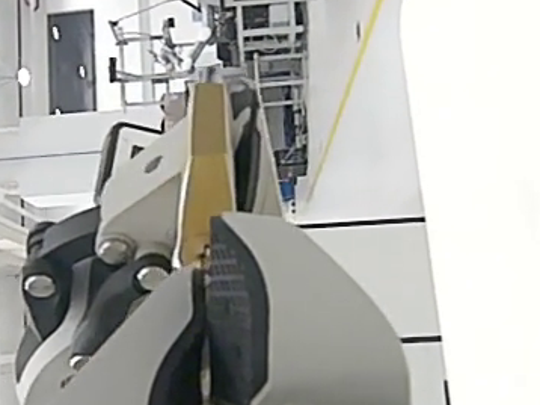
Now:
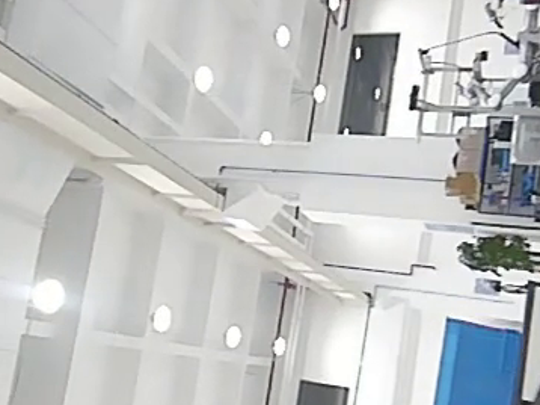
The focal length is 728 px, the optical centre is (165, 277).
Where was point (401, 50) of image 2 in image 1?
[97, 25]
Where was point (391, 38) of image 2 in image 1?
[85, 14]
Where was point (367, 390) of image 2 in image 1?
hidden
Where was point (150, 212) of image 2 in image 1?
out of view
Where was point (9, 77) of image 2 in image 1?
out of view
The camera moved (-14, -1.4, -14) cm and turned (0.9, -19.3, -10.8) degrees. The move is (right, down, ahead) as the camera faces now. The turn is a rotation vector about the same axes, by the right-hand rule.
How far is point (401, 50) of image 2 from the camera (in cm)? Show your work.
Same point in image 1: (97, 25)
Lens distortion: small
With the camera's turn undone = (97, 25) rotated by (-0.9, 19.3, 10.8) degrees = (394, 44)
Parallax in x = 394 − 401 = -7 px, too small to triangulate
Depth by eye ≈ 638.0 cm
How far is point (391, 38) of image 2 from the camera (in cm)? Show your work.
Same point in image 1: (85, 14)
Lens distortion: small
With the camera's turn undone = (85, 14) rotated by (-0.9, 19.3, 10.8) degrees = (384, 32)
Parallax in x = 384 − 391 = -7 px, too small to triangulate
Depth by eye ≈ 646.0 cm
